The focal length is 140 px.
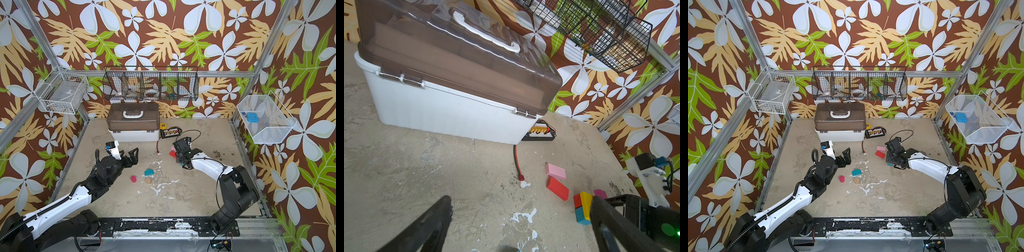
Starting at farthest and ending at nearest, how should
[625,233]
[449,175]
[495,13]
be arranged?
[495,13]
[449,175]
[625,233]

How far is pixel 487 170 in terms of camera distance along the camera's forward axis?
1.088 ft

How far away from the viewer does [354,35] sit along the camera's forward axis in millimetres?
417

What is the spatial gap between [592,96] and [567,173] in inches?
16.00

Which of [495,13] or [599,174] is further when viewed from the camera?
[599,174]

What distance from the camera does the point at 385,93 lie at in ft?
0.792

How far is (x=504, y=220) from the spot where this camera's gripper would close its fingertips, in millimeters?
227

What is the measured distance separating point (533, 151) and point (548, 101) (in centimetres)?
18.2

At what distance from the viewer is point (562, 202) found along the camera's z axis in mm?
366

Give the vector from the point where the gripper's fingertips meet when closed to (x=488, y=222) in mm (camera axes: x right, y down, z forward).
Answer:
(-49, 119, 174)

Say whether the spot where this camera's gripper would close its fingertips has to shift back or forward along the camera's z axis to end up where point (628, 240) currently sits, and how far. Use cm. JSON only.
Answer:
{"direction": "back", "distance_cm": 3.4}

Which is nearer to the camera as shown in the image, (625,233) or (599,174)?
(625,233)

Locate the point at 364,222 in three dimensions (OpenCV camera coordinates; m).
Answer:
(-0.203, 0.124, 0.210)

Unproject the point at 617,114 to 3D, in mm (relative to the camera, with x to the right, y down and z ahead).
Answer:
(581, -58, 735)

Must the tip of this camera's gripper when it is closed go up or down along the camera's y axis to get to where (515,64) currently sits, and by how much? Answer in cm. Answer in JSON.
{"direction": "up", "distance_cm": 14.7}

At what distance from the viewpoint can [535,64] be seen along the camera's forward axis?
254 mm

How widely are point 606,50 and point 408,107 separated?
59.4cm

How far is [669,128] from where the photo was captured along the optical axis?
550 mm

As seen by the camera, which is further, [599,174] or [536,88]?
[599,174]

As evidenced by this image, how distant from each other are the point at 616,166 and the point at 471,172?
62.5 centimetres

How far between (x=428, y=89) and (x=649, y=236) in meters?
0.425

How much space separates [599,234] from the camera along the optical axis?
8.2 cm

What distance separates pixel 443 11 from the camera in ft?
0.706

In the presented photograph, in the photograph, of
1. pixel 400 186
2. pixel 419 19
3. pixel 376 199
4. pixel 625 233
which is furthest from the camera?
pixel 400 186

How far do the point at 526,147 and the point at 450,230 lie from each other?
261mm

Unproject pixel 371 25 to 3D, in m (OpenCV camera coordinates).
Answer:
(-0.173, -0.116, 0.186)

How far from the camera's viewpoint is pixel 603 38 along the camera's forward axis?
0.460 meters
